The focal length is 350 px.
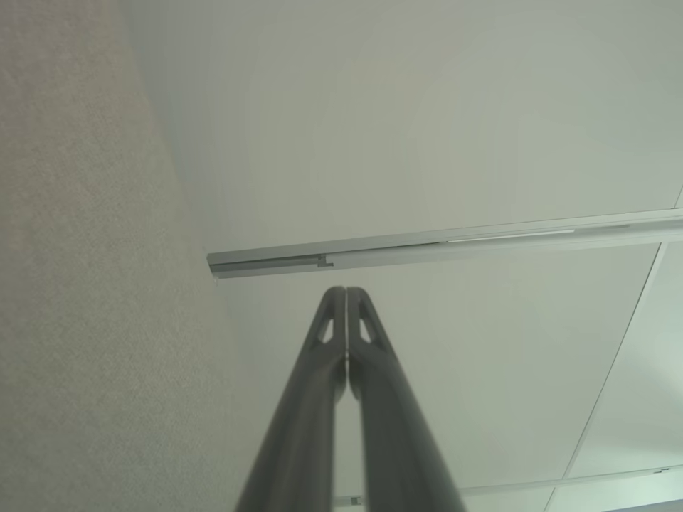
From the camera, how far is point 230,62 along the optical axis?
54.2 cm

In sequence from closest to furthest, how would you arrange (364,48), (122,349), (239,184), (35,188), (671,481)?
1. (35,188)
2. (122,349)
3. (364,48)
4. (239,184)
5. (671,481)

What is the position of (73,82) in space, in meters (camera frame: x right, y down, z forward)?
(-0.176, -0.114, 0.223)

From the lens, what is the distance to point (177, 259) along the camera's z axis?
1.124ft

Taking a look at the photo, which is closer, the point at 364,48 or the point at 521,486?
the point at 364,48

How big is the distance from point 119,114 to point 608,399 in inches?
45.00

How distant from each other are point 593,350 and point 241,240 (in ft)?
2.742

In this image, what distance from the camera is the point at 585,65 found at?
53.0cm

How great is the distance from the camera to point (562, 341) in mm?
788

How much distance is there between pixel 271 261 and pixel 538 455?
93.7 centimetres

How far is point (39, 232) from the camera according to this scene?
187 mm

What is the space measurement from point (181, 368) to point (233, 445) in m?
0.181

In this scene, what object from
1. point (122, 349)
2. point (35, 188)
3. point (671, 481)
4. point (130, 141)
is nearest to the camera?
point (35, 188)

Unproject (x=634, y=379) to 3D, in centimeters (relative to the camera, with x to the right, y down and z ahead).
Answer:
(72.2, 30.5, 82.7)

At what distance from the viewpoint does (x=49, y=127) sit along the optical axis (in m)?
0.200

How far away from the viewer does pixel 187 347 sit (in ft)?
1.116

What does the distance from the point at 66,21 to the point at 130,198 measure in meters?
0.123

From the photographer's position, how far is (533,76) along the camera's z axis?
54.3 cm

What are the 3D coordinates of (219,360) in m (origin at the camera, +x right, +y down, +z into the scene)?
(-0.146, 0.126, 0.424)

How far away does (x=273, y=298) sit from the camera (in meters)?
0.773

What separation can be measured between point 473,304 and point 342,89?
51.1cm

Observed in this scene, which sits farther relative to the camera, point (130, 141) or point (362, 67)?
point (362, 67)

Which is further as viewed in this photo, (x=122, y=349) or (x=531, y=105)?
(x=531, y=105)
